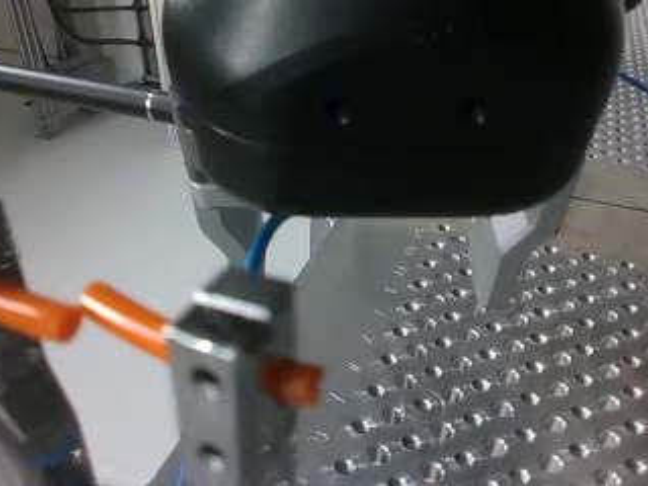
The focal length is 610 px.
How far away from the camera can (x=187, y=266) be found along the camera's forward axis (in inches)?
61.76

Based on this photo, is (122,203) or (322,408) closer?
(322,408)

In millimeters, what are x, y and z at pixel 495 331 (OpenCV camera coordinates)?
(81, 42, 291)

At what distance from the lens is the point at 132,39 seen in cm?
215.9

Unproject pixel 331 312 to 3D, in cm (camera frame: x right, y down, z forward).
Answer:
(0.3, 3.4, 29.7)

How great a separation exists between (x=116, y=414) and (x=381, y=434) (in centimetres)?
106.4

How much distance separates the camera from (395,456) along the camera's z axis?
0.227 meters

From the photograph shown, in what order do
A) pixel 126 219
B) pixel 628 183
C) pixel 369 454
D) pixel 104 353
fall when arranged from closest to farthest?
pixel 369 454 → pixel 628 183 → pixel 104 353 → pixel 126 219

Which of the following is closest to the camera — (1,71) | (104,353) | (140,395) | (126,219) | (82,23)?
(1,71)

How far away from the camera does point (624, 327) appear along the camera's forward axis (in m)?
0.293

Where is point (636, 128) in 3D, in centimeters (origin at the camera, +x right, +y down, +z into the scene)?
(25.0, -9.1, 49.7)

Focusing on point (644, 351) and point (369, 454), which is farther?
point (644, 351)

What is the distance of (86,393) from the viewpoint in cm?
122.1

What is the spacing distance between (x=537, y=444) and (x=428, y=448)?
42mm

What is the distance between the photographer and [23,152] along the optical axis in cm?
206.7

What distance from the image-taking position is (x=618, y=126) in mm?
499

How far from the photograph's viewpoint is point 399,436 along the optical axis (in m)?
0.235

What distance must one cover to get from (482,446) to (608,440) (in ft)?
0.163

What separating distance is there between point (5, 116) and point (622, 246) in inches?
95.47

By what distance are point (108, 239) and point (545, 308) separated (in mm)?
1523

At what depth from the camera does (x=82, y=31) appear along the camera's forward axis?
2.180 meters

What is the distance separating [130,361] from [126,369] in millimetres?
25

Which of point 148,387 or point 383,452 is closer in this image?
point 383,452
